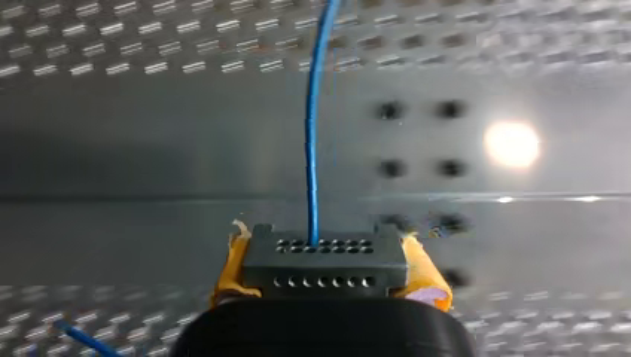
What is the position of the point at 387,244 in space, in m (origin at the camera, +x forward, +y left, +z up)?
(0.117, -0.018, -0.014)

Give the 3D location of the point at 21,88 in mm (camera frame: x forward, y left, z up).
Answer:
(236, 156, 54)

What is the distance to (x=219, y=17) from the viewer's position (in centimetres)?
22.6

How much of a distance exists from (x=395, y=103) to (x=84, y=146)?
0.543 ft

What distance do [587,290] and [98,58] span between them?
0.930 ft

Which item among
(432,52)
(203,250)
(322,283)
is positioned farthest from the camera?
(203,250)

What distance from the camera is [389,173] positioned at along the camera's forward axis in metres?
0.23

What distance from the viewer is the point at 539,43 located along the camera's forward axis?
8.73 inches

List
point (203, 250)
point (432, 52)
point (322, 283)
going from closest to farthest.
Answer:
point (322, 283) → point (432, 52) → point (203, 250)

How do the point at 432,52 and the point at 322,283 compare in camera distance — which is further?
the point at 432,52

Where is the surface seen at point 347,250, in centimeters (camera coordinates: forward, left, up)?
(11.4, -0.8, -1.5)

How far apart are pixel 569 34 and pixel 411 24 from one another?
7.7 centimetres

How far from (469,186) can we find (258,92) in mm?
120

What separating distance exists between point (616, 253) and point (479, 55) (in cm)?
12.6

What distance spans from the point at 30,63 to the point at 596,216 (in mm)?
304

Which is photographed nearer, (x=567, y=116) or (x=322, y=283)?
(x=322, y=283)

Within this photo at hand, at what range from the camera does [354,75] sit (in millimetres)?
228

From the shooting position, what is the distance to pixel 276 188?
0.24m

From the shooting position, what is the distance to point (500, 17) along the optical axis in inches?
8.68

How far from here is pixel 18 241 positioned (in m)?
0.25

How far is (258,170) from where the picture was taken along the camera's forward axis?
0.24 metres

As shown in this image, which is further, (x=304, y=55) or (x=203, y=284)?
(x=203, y=284)

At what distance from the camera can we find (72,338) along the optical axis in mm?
259
